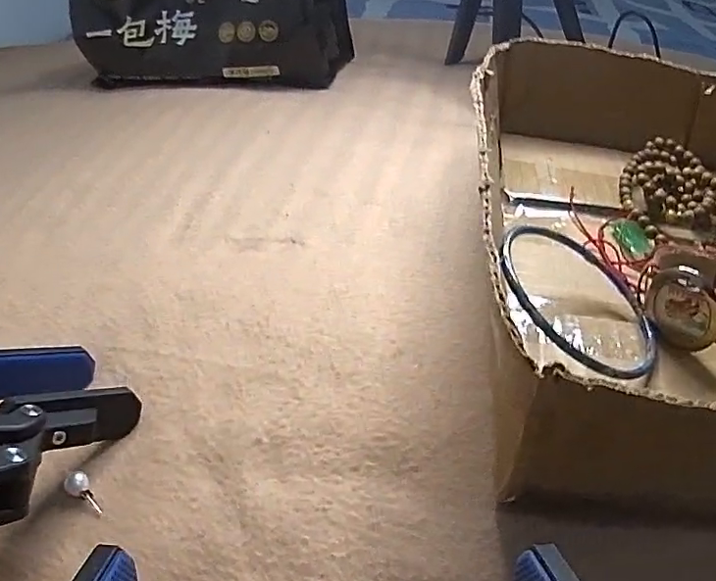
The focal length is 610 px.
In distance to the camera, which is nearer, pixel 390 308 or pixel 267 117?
pixel 390 308

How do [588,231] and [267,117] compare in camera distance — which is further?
[267,117]

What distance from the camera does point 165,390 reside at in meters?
0.216

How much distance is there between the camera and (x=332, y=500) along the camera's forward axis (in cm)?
17.9

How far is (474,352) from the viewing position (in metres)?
0.223

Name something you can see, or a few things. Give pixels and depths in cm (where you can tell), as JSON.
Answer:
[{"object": "watch", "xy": [696, 310], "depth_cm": 19.9}, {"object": "dark bangle", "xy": [574, 310]}]

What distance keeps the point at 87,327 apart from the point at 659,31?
2.344 feet

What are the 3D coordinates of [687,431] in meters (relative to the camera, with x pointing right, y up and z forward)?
(0.080, -0.031, 0.127)

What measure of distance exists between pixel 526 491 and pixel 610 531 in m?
0.034

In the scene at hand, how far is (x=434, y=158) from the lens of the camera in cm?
34.3

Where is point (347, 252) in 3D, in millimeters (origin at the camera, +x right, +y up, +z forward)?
(-5, 17, 274)

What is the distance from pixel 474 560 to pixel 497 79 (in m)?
0.260

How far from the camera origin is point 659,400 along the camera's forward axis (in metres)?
0.122

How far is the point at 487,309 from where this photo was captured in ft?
0.792

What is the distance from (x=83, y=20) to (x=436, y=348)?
0.443 meters

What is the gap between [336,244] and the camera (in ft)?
0.916

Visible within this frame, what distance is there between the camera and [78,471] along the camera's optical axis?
0.184 m

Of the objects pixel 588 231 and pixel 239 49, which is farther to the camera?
pixel 239 49
